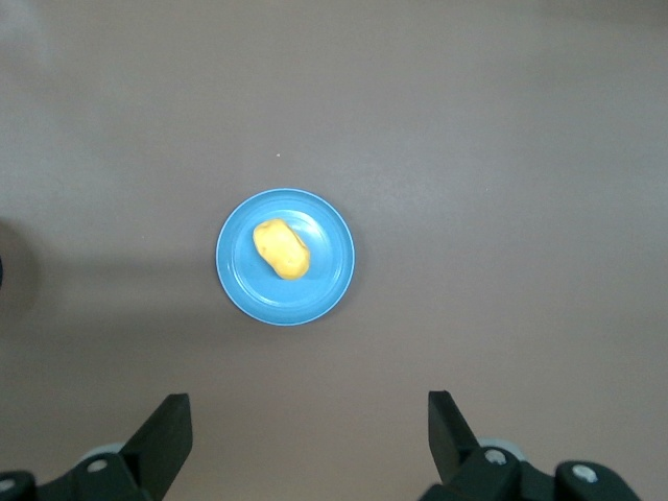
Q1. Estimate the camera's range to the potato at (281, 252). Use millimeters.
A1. ~543mm

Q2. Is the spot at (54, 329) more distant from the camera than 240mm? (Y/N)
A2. Y

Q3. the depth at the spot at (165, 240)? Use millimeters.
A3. ~589mm

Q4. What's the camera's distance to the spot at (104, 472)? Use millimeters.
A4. ~100mm

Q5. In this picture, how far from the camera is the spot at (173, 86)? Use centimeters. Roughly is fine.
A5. ~57cm

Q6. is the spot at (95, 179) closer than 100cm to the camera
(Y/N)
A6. Y

